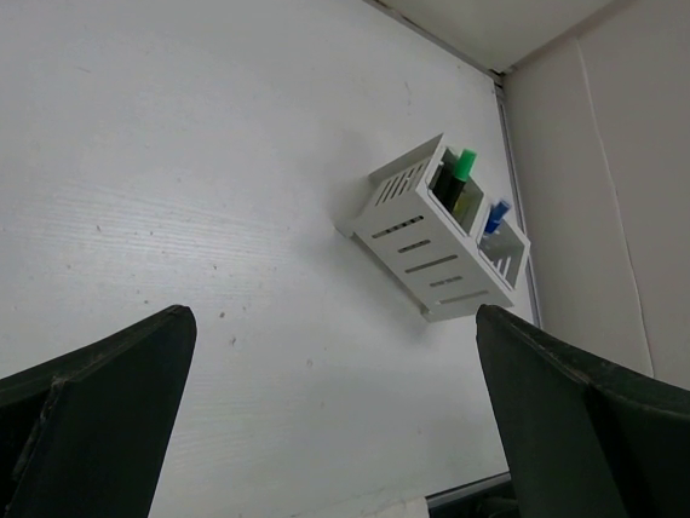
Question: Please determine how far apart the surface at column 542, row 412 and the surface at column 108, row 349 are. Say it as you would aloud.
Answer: Ten centimetres

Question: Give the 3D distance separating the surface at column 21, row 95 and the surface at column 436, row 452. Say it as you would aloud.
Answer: Fifty-six centimetres

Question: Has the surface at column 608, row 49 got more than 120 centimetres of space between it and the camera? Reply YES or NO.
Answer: NO

